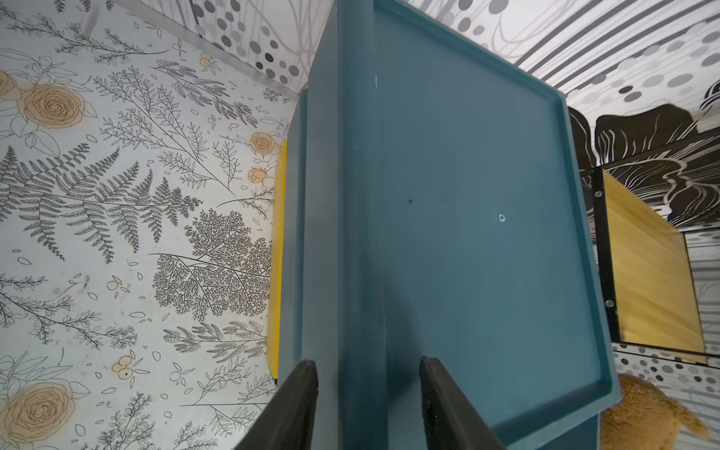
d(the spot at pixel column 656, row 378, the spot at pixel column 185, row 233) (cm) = 94.0
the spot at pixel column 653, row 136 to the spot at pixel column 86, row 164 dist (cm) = 62.7
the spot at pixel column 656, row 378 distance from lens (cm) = 55.9
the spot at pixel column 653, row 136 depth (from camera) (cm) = 31.9
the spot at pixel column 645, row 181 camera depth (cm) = 38.5
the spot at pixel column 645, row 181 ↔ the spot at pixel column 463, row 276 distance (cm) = 47.1
